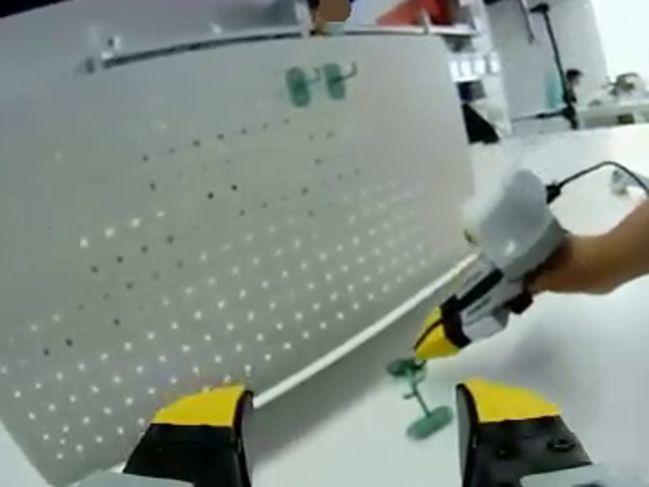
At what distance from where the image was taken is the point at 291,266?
0.42 metres

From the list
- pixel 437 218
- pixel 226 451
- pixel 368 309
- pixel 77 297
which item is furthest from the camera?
pixel 437 218

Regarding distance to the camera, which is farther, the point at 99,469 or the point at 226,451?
the point at 99,469

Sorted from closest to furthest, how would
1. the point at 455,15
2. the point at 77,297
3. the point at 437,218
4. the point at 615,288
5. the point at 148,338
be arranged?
the point at 615,288
the point at 77,297
the point at 148,338
the point at 437,218
the point at 455,15

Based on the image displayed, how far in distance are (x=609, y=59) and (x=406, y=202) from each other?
17.217ft

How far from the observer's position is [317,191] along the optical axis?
1.402ft

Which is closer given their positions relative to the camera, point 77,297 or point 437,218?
point 77,297

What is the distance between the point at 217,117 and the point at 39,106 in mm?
177

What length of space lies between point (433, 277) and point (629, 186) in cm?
54.8

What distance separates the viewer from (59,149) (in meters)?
0.27

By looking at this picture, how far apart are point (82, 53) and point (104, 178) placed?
8.897 ft

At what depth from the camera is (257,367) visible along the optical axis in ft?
1.32

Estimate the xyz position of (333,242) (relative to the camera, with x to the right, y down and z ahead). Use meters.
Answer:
(0.010, -0.001, 0.446)

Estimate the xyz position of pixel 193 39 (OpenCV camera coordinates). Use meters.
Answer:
(-0.867, -1.289, 2.138)

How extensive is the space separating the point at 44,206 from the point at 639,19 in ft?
19.06

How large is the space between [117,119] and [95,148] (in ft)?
0.11

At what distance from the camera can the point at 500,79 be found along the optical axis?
416.3 centimetres

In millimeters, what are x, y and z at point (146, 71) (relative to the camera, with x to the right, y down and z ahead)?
(-168, -154, 306)

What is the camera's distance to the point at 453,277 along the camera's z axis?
58.1cm

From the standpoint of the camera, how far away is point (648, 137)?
105.4 cm

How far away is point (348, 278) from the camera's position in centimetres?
46.3

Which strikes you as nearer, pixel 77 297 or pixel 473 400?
pixel 473 400

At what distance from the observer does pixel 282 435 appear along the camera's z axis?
35.0 cm
